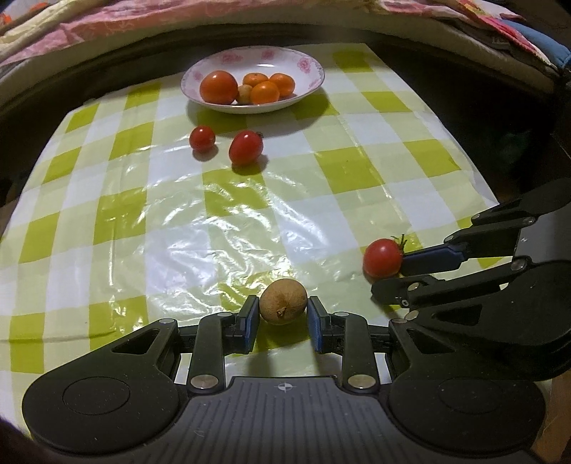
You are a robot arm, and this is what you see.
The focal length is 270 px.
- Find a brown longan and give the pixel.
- x=283, y=301
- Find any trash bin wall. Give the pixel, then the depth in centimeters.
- I'd need a view that shows the trash bin wall, and this one doesn't.
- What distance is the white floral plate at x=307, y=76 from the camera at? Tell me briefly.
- About 30.5 centimeters.
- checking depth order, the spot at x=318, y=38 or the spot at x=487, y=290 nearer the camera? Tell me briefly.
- The spot at x=487, y=290 is closer.
